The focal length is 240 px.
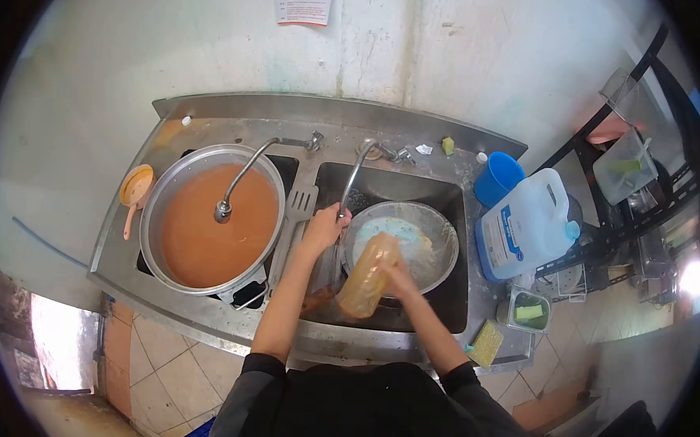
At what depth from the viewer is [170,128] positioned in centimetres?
71.7

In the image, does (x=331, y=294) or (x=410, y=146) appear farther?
(x=410, y=146)

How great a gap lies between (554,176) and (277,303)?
59.9cm

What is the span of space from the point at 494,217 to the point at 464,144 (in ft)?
1.19

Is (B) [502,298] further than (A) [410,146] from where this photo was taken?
No

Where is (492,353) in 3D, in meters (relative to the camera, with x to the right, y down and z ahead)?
(0.367, 0.347, 0.467)

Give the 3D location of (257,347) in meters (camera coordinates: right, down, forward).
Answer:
(-0.149, 0.208, 0.330)

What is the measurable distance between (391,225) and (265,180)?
18.70 inches

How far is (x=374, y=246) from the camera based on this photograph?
561 millimetres

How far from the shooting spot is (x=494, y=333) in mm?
493

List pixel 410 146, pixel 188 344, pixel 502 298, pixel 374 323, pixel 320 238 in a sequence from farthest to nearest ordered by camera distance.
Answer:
1. pixel 188 344
2. pixel 374 323
3. pixel 410 146
4. pixel 502 298
5. pixel 320 238

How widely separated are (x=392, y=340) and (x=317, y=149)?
1.908 ft

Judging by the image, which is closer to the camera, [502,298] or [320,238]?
[320,238]

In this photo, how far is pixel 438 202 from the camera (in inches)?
30.72

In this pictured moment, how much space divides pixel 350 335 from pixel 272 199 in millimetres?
506

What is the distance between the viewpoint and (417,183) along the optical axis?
2.441 ft

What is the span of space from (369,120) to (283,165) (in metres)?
0.32

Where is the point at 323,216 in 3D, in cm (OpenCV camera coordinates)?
(-5.3, -0.3, 48.7)

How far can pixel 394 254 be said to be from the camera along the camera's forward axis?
1.828ft

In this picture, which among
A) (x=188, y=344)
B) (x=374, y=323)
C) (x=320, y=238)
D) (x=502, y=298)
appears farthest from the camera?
(x=188, y=344)

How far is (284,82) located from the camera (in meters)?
0.65

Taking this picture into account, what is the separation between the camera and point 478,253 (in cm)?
59.8

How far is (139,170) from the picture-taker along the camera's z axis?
577mm
